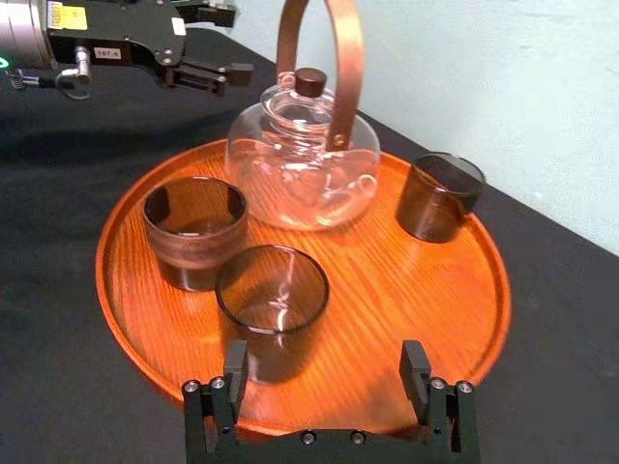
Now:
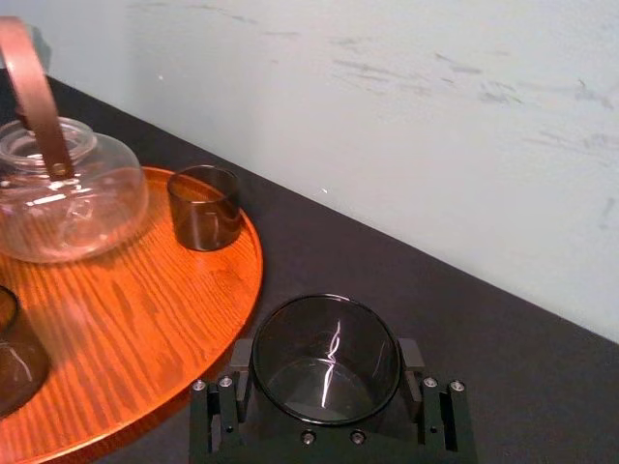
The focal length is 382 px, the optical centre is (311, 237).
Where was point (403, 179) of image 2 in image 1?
out of view
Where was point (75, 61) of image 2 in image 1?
[265, 25]
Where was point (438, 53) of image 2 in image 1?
out of view
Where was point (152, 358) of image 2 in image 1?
hidden
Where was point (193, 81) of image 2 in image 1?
[404, 58]
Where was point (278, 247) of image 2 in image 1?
[500, 250]
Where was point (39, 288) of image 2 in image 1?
hidden
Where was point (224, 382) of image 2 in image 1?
on the gripper
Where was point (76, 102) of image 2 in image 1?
[262, 67]
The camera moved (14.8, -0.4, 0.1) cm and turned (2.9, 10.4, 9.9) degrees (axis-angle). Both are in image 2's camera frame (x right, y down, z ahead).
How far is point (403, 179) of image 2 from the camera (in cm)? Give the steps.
Match in image 1: out of view, so can't triangulate
Depth by eye ≈ 39.3 cm
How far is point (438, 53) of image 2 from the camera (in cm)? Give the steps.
Match in image 1: out of view, so can't triangulate
Depth by eye ≈ 32.0 cm
